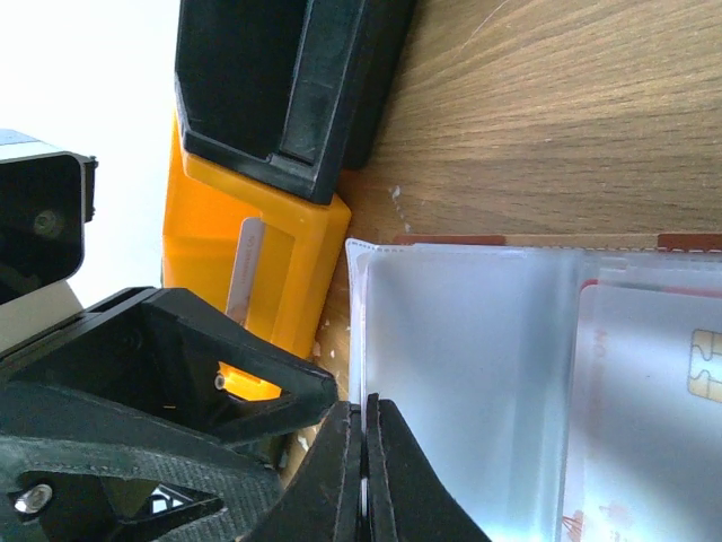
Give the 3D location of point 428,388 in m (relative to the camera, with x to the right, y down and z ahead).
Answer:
(0.020, 0.035, 0.134)

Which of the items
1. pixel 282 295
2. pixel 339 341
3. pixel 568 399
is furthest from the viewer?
pixel 339 341

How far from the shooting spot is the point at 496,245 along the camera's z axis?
5.01 inches

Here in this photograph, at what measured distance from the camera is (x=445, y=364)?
13.2cm

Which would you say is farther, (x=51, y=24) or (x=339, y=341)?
(x=51, y=24)

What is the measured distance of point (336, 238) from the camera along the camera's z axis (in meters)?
0.219

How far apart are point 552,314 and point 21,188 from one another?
147 millimetres

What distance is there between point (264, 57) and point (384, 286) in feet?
0.752

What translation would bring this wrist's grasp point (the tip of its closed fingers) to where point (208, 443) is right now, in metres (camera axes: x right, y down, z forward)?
(-0.039, 0.010, 0.014)

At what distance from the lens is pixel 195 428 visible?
0.567ft

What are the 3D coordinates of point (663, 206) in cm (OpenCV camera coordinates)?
(6.3, -1.4, 9.1)

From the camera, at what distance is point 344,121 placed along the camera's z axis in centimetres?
16.8

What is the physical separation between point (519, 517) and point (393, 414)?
0.248 ft

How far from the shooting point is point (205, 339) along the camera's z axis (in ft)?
0.501

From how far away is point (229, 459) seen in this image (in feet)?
0.353

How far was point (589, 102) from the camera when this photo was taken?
10.7 centimetres

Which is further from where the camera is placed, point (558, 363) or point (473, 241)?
point (473, 241)

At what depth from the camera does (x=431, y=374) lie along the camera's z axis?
0.133m

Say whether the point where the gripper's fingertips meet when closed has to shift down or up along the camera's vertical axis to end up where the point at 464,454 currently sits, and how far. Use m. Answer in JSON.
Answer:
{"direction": "down", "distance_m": 0.022}

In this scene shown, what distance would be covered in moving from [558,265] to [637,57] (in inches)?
1.99

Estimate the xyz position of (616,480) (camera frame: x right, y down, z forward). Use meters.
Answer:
(0.060, 0.049, 0.103)

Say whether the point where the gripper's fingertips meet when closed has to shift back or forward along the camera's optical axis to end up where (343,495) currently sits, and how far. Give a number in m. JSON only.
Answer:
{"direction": "back", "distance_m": 0.036}

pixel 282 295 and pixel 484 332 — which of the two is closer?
pixel 484 332

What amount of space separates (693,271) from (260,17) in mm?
289

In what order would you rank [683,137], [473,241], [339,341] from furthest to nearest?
[339,341]
[473,241]
[683,137]

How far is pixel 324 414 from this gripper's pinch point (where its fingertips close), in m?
0.056

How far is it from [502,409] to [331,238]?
0.115 meters
